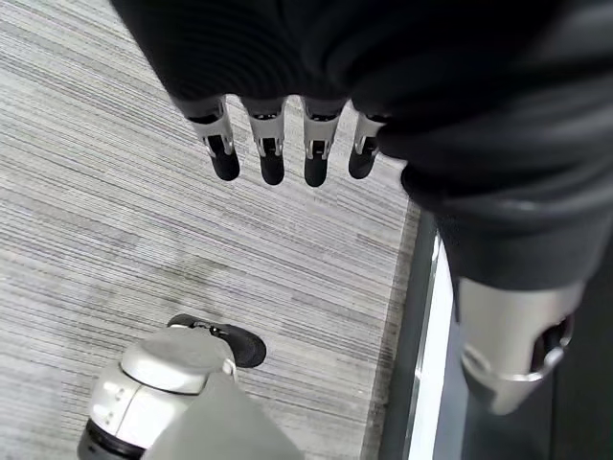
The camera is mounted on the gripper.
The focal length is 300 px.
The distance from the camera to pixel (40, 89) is 56.3 centimeters.
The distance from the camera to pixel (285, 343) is 62.3 centimeters.
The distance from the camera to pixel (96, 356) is 51.3 centimeters.
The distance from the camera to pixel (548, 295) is 8.9 centimeters.
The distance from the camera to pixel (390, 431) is 59.4 centimeters.
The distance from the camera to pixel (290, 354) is 62.2 centimeters.
